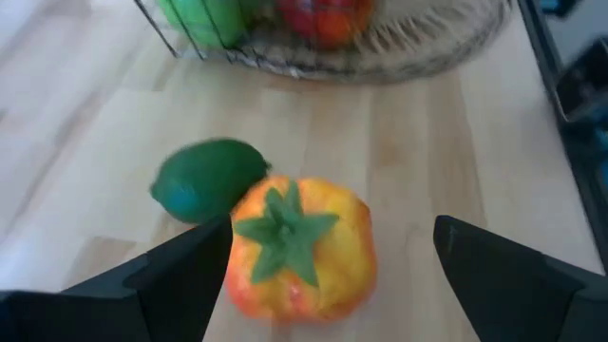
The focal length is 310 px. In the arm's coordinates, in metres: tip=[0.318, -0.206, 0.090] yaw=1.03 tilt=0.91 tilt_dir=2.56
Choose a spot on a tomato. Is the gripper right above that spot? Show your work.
Tomato: at (303, 249)
Where the gripper would land: (327, 250)
Gap right in the image ≈ -0.010 m
Gap up in the image ≈ -0.001 m
Image right, in the arm's axes = (cos(yaw), sin(yaw)) = (cos(1.03), sin(1.03)) = (0.515, 0.857)
Image up, in the arm's axes = (-sin(yaw), cos(yaw)) = (-0.857, 0.515)
Move = gap right × image right + gap up × image up = -0.010 × (0.515, 0.857) + (-0.001) × (-0.857, 0.515) = (-0.004, -0.009) m
Target = tip + move = (0.318, -0.206) + (-0.004, -0.009) = (0.314, -0.215) m
Length of the move = √((-0.004)² + (-0.009)²) = 0.010 m
Lined up (within 0.02 m)? 0.010 < 0.02, so yes
